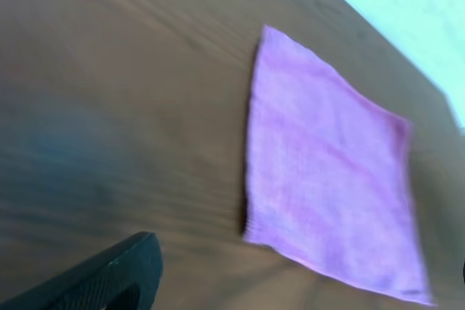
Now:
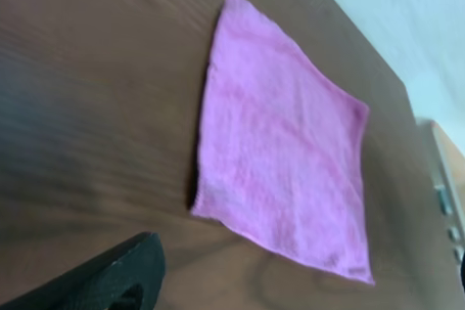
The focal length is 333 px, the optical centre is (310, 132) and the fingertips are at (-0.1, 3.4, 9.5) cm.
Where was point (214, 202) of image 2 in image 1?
[265, 228]
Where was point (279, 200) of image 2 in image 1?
[327, 222]
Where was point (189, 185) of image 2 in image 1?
[240, 213]
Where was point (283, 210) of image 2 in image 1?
[332, 232]
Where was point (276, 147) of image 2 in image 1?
[320, 170]
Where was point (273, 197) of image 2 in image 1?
[321, 221]
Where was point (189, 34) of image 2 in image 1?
[231, 70]
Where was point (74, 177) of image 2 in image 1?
[136, 211]
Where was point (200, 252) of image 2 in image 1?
[255, 278]
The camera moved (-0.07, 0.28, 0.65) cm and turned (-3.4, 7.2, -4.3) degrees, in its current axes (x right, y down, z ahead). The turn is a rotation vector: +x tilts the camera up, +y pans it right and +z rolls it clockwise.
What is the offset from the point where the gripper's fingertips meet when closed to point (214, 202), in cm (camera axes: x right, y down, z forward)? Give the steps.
Match in image 1: (265, 228)
Lens distortion: small
With the camera's turn undone = (265, 228) rotated by (3.4, -7.2, 4.3) degrees = (216, 204)
Shift in x = 216 - 214 = 2 px, too small to triangulate
Estimated depth: about 26.0 cm
Right of the camera = (x - centre x) * depth / focal length = (214 - 310) * 26.0 / 333 = -7.5 cm
Down from the camera = (y - centre y) * depth / focal length = (202 - 132) * 26.0 / 333 = 5.5 cm
From the fingertips = (right, down, depth) - fingertips = (-7.5, 5.5, 26.0) - (-0.1, 3.4, 9.5) = (-7.4, 2.1, 16.5) cm
Between the fingers? no
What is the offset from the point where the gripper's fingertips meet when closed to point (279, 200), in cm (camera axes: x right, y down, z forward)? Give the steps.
Match in image 1: (327, 222)
Lens distortion: small
With the camera's turn undone = (327, 222) rotated by (3.4, -7.2, 4.3) degrees = (279, 201)
Shift in y = 201 - 200 = 1 px, too small to triangulate
Estimated depth: about 33.3 cm
Right of the camera = (x - centre x) * depth / focal length = (279 - 310) * 33.3 / 333 = -3.1 cm
Down from the camera = (y - centre y) * depth / focal length = (200 - 132) * 33.3 / 333 = 6.8 cm
From the fingertips = (right, down, depth) - fingertips = (-3.1, 6.8, 33.3) - (-0.1, 3.4, 9.5) = (-3.0, 3.4, 23.8) cm
Between the fingers? no
